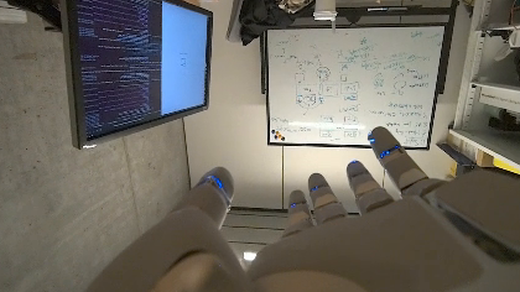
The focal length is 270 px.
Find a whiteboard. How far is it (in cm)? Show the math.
Location: (353, 74)
Edges: (268, 87), (435, 87)
Apparent size = 435 − 268 = 167 px
True size ≈ 115.8 cm
Distance from the camera = focal length × true size ÷ apparent size = 270 × 115.8 ÷ 167 = 187.2 cm
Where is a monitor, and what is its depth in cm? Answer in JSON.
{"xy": [136, 32], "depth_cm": 76.2}
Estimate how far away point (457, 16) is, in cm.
189.8
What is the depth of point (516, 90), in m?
1.518
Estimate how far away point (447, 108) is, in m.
2.107
